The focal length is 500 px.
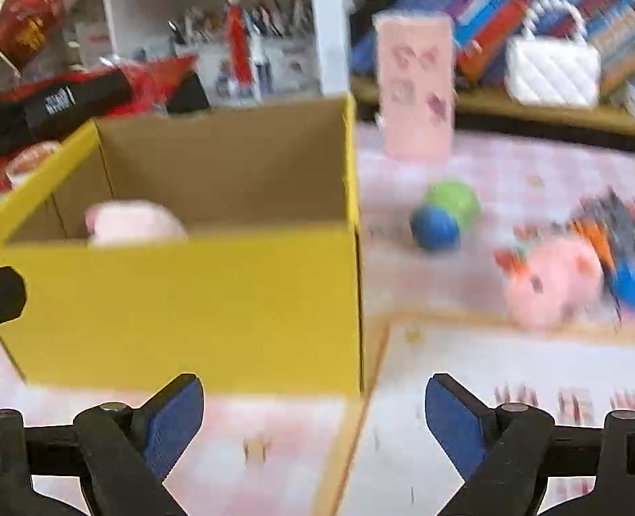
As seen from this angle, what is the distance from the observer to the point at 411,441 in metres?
0.27

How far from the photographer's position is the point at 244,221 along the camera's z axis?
471 mm

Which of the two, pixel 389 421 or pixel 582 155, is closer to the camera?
pixel 389 421

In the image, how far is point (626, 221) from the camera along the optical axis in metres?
0.35

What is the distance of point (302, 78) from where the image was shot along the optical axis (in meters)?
0.81

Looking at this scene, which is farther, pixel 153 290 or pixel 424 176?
pixel 424 176

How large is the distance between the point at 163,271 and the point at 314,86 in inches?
25.26

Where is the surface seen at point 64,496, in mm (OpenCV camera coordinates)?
(-143, 135, 237)

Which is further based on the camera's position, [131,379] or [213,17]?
[213,17]

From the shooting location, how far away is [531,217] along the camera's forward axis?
0.45 metres

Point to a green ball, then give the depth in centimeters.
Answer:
(454, 199), 40.7 centimeters

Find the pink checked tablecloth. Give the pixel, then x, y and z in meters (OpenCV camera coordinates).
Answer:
[262,442], at (-0.031, 0.104, 0.271)

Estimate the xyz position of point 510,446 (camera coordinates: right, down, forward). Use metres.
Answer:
(0.033, 0.032, 0.077)

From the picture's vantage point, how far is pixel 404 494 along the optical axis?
0.24 m

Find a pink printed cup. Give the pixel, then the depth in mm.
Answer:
(414, 84), 510 mm

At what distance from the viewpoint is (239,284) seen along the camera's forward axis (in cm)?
24.6

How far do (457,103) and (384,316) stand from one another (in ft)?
1.29

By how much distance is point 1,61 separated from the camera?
708mm

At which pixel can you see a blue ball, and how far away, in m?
(434, 227), 0.390 m

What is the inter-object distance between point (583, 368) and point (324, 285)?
186mm

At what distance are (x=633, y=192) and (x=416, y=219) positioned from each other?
28.6 cm
